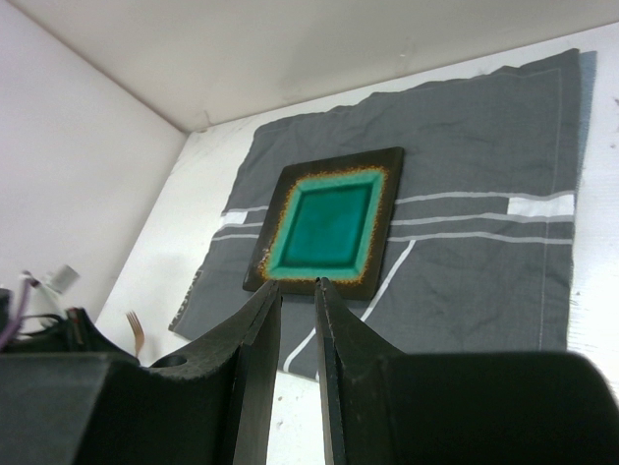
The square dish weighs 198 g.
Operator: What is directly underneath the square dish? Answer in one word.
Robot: Cloth
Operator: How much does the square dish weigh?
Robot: 198 g
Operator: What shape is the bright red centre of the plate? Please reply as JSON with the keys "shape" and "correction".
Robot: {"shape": "square", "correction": "The centre of the plate is green, not red."}
Operator: distance camera pixel 548,249
Answer in cm. Round it. Say it as you would aloud.
Robot: thirty-four centimetres
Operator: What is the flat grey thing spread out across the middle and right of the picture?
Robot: It is a dark grey cloth with white stripes.
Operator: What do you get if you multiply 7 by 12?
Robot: Multiplying 7 by 12 gives 84.
Operator: Which is the more faraway one, pixel 606,227 or pixel 158,188?
Robot: pixel 158,188
Operator: Which is nearer to the camera, would you say: the plate near 329,223 or the cloth near 467,194?
Robot: the cloth
Operator: For the log: distance between the cloth near 467,194 and pixel 133,29 in cm? Round it. Say it as you would aloud.
Robot: sixty-four centimetres
